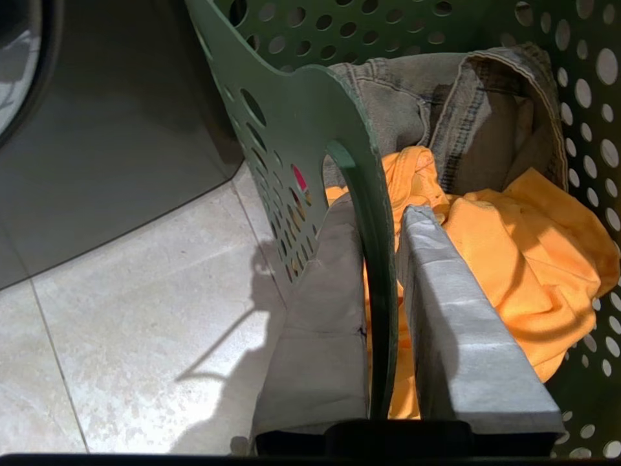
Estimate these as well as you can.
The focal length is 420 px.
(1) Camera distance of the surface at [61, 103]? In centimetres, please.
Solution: 41.1
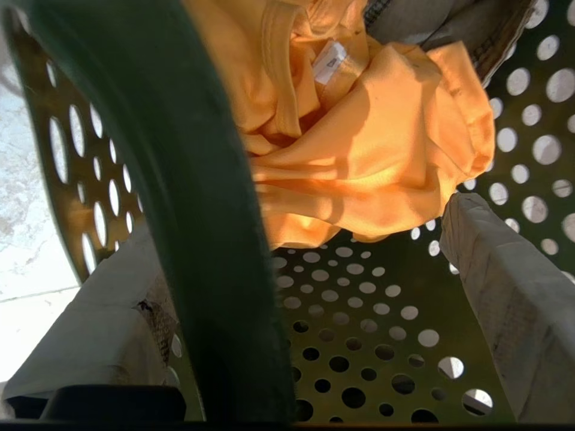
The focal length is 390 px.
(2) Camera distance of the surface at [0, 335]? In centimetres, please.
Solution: 44.3
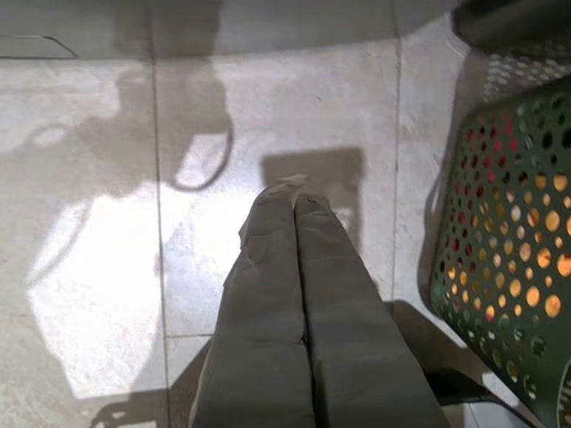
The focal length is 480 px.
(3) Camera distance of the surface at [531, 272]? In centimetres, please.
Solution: 52.8
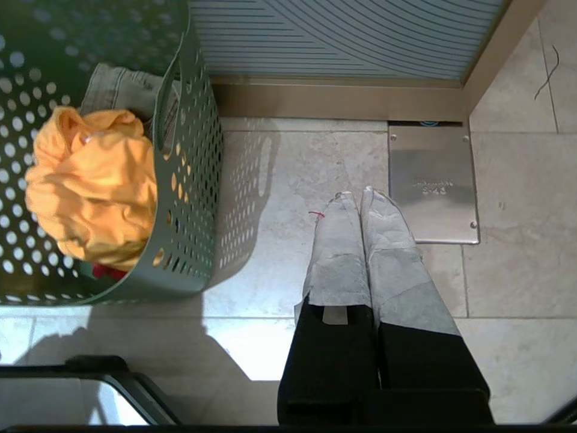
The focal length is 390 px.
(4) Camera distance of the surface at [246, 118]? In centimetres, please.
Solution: 73.3
